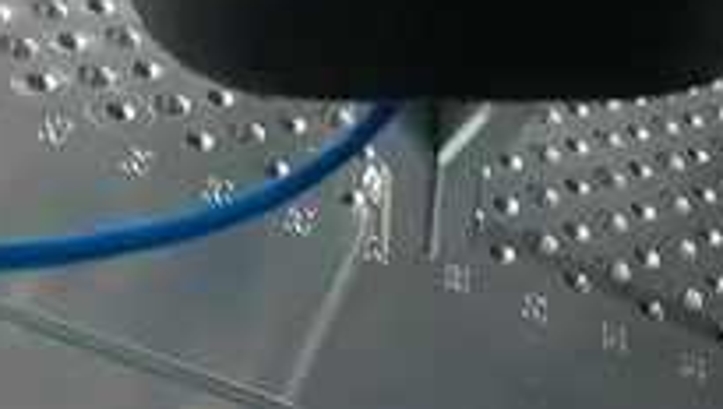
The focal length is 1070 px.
Tell me the distance between the camera and the spot at pixel (340, 188).
0.26 metres
Looking at this photo, what's the depth of the spot at pixel (174, 234)?
0.22 metres
The spot at pixel (365, 44) is how far from the camera?
0.09 metres
Checking: how far is the spot at pixel (273, 118) from my camera right now?
0.27 metres
